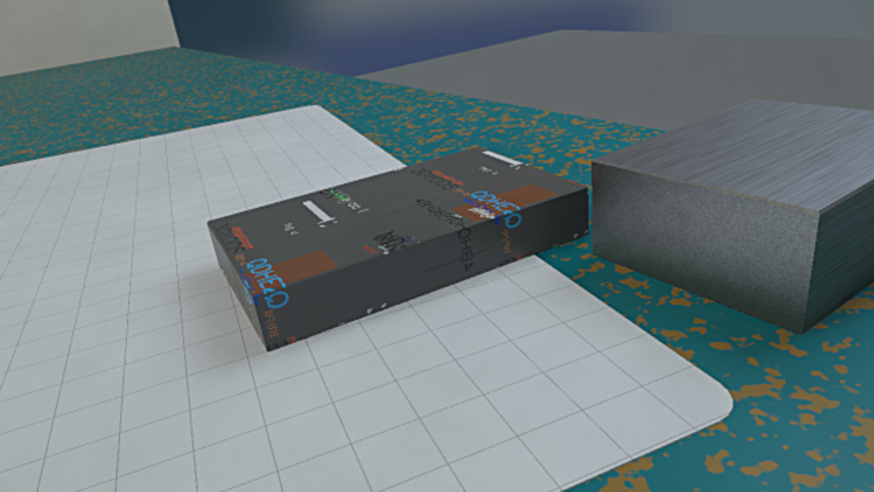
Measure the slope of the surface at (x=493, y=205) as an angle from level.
around 0°
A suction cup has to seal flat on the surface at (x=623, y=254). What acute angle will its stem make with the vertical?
around 90°
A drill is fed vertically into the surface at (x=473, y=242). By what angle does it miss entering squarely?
around 90°
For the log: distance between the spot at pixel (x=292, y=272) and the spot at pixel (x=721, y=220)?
around 14 cm
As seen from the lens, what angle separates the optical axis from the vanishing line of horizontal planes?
around 25°
